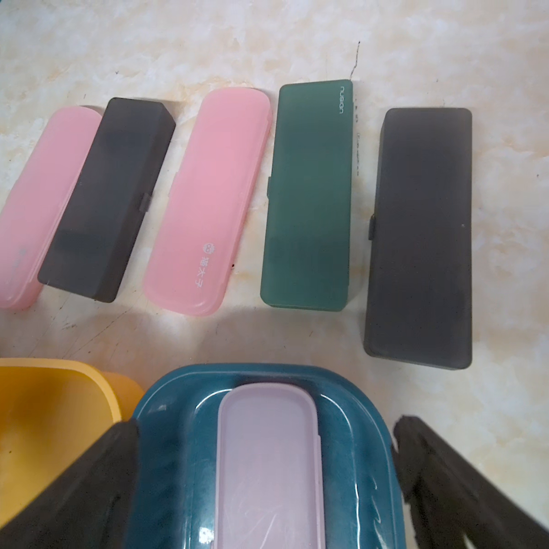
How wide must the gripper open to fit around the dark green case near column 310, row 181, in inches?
2.9 inches
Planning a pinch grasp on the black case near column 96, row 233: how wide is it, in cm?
8.1 centimeters
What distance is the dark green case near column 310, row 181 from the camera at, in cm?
27.5 centimeters
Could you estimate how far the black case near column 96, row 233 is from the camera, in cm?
30.3 centimeters
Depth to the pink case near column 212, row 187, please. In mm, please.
301 millimeters
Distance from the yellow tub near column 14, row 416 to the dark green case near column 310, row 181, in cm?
33.8 centimeters
